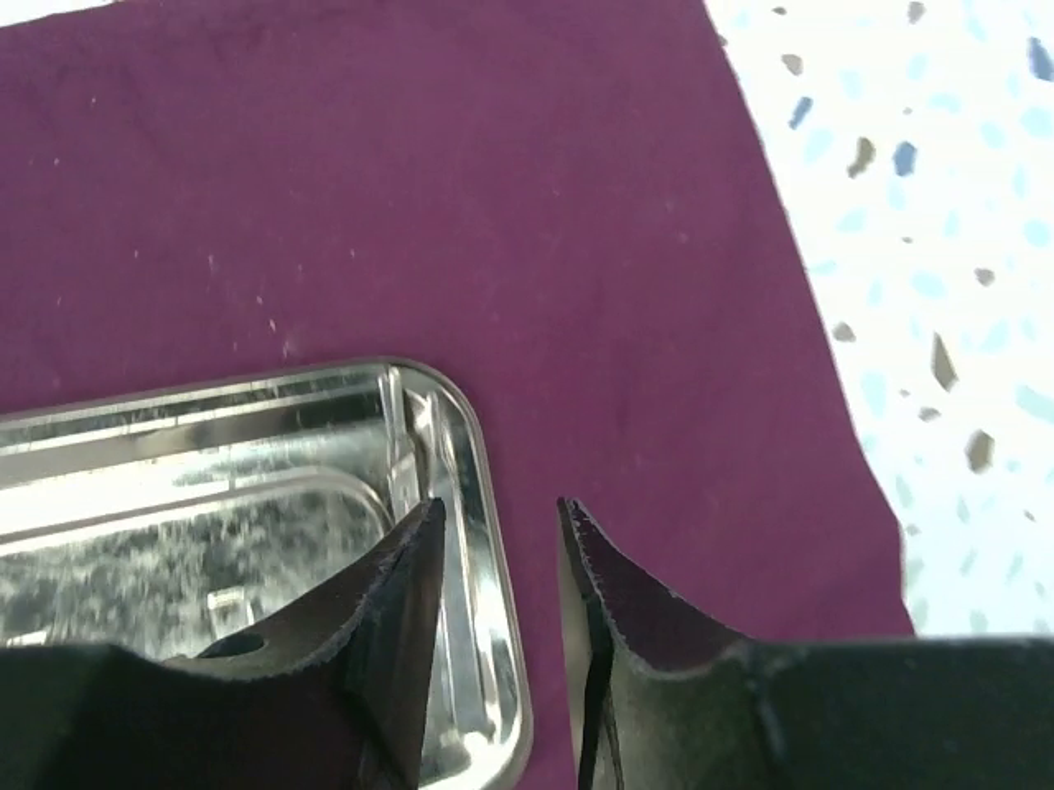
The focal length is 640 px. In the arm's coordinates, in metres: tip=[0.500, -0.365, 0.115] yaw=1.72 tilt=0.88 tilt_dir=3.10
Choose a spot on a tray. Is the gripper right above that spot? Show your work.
Tray: at (167, 517)
Going straight down, the gripper lands at: (460, 471)
Offset right in the picture: about -0.097 m
Offset up in the picture: about -0.014 m
Picture right, in the arm's axes = (cos(yaw), sin(yaw)) = (cos(1.72), sin(1.72)) = (-0.149, 0.989)
Picture up, in the arm's axes = (-sin(yaw), cos(yaw)) = (-0.989, -0.149)
Move = offset right * picture right + offset up * picture up = -0.097 * (-0.149, 0.989) + (-0.014) * (-0.989, -0.149) = (0.028, -0.094) m
Goal = tip + move = (0.500, -0.365) + (0.028, -0.094) = (0.528, -0.459) m
Length of the move = sqrt(0.028^2 + (-0.094)^2) = 0.098 m
Lined up (within 0.02 m)? 0.098 >= 0.02, so no
